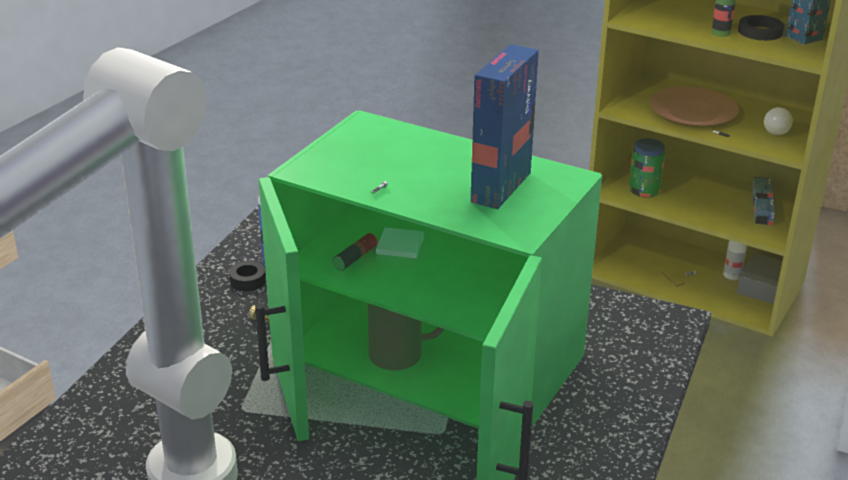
Depth reading at the box @ x=503, y=125?
Answer: Somewhere near 1.34 metres.
What's the depth to the tile @ x=400, y=242?
Answer: Estimated at 1.57 metres.
How far would I have to move to get from the tile @ x=400, y=242 to the battery @ x=355, y=251 in a straight line?
Answer: They're about 0.07 metres apart.
Farther one, the battery @ x=355, y=251 or the spot at x=252, y=230?
Answer: The more distant is the spot at x=252, y=230.
depth of the spot at x=192, y=415
Answer: Depth: 1.30 metres.
At what distance from the camera does the spot at x=590, y=320 appear?
Answer: 1.68 metres.
Measure how far the spot at x=428, y=353 and the box @ x=503, y=125 are from each other.
Answer: Best guess: 0.40 metres.
